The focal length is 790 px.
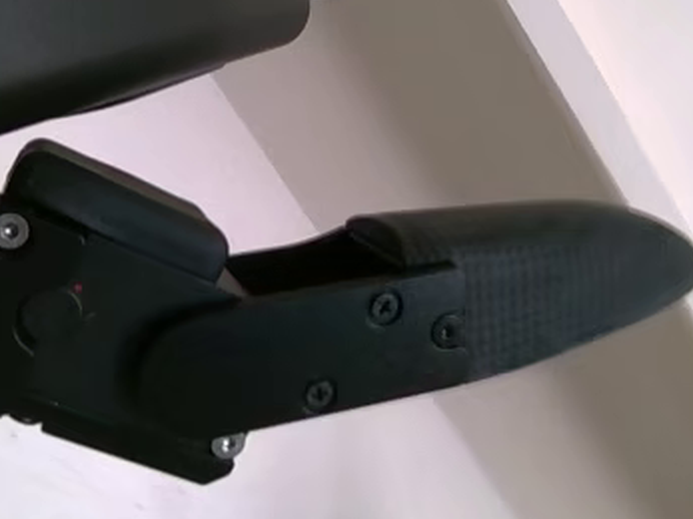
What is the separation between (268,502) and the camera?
0.32 metres

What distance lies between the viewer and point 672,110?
0.53 m

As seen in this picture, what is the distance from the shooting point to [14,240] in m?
0.07

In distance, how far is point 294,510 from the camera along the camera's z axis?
0.33 metres

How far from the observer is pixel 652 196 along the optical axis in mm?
527

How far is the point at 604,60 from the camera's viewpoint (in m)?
0.50

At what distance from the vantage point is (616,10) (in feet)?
1.62

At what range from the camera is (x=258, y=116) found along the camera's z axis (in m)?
0.48
